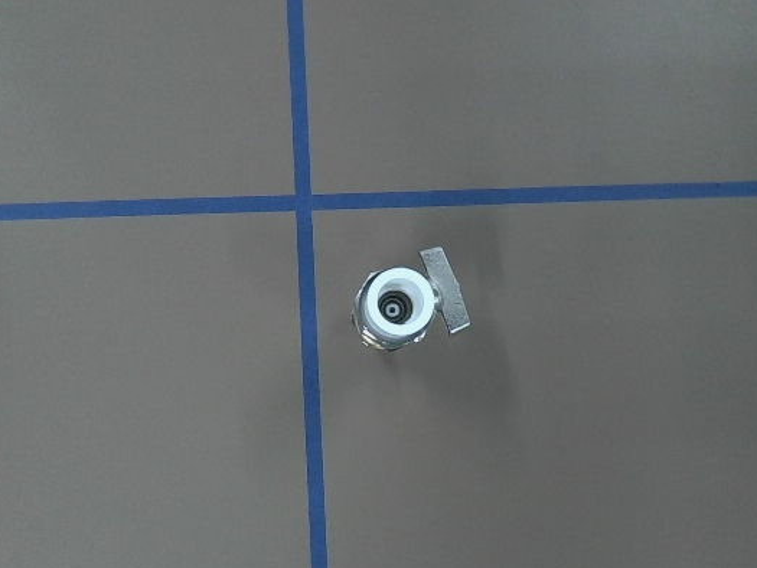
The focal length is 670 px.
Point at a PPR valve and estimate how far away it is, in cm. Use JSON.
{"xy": [398, 300], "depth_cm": 33.9}
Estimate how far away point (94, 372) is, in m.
0.41
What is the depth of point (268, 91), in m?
0.42
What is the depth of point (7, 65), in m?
0.41
